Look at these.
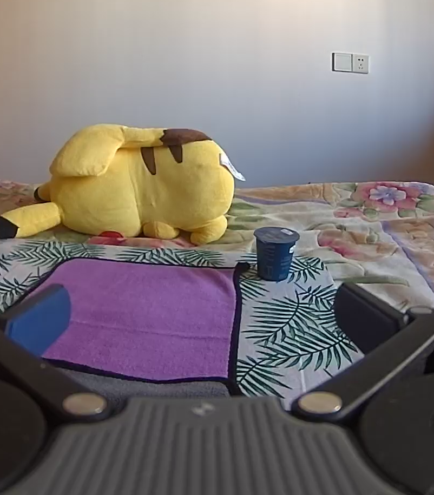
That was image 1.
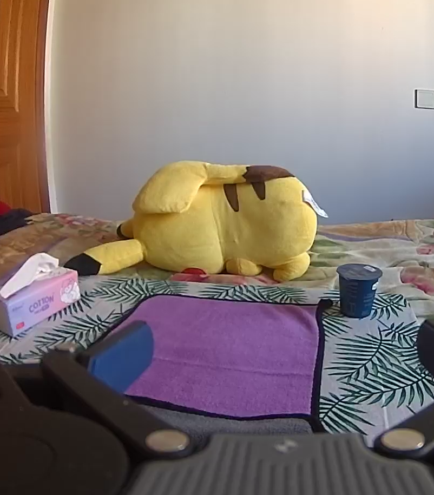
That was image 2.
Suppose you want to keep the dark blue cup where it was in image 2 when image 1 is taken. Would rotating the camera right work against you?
Yes.
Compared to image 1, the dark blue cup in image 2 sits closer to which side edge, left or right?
Right.
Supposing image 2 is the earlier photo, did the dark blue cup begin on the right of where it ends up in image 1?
Yes.
